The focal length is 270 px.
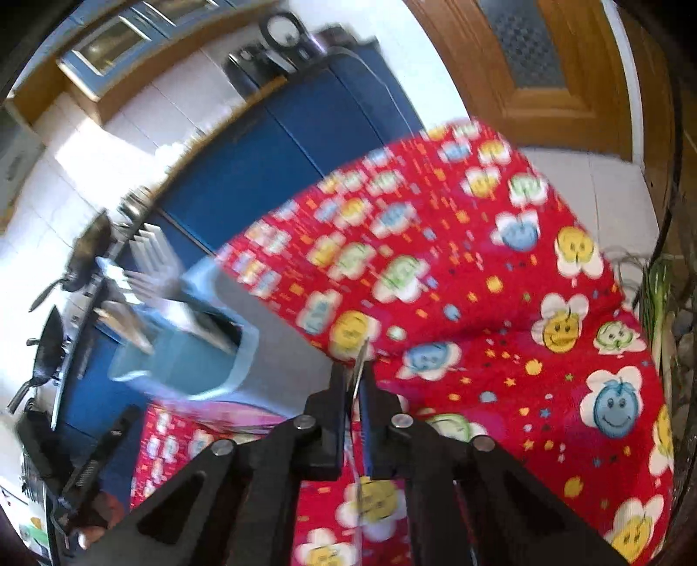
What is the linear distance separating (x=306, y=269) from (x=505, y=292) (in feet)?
0.599

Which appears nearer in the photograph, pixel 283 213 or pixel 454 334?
pixel 454 334

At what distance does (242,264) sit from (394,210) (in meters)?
0.247

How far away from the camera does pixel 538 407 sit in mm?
94

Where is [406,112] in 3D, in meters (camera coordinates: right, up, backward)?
(0.294, 0.984, -1.109)

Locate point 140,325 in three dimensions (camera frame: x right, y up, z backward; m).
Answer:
(-0.189, -0.021, -0.187)

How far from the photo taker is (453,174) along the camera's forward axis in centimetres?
21.8

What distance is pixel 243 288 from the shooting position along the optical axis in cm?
13.9

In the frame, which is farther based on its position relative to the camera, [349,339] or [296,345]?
[349,339]

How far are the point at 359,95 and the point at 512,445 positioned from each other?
124.7cm

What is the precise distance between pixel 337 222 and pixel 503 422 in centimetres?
24.1

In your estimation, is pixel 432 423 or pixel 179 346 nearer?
pixel 432 423

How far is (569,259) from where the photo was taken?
4.67 inches

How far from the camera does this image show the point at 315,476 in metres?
0.067

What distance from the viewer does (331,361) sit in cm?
19.2

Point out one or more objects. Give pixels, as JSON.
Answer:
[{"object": "thin metal utensil", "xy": [360, 357]}]

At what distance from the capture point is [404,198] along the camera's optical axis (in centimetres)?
23.6

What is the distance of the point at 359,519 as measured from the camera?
108mm
